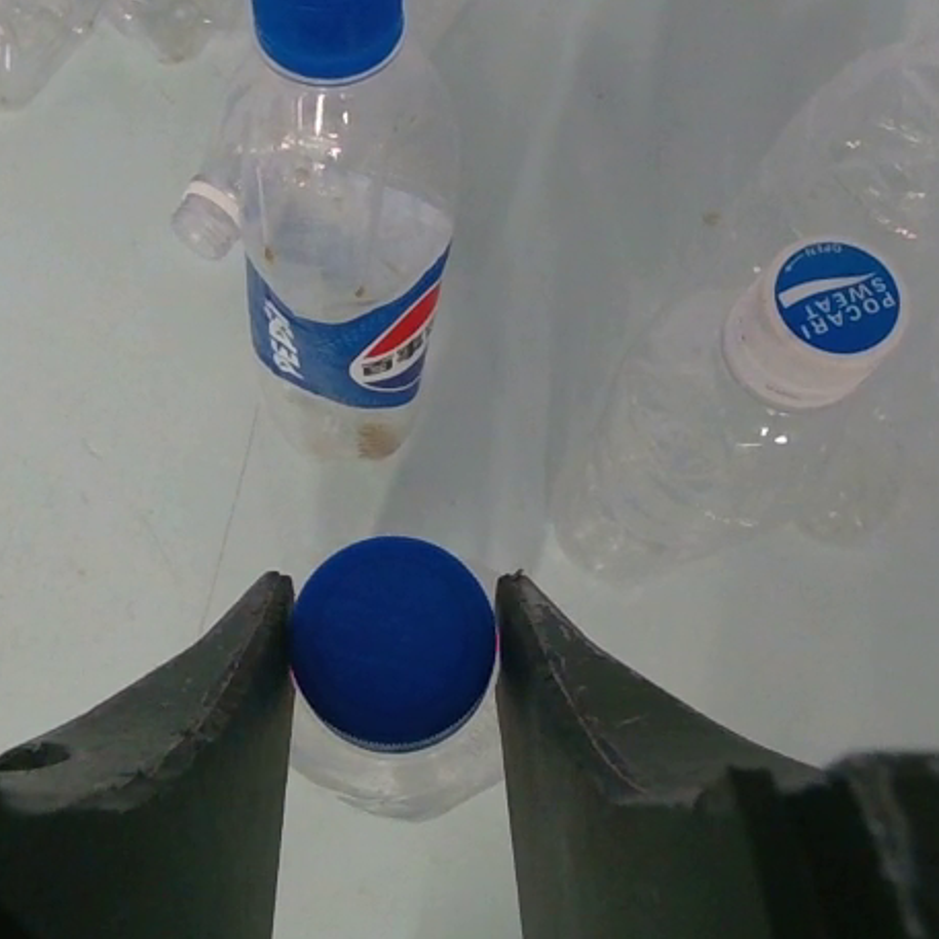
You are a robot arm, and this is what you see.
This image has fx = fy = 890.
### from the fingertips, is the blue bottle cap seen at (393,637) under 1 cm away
Nope

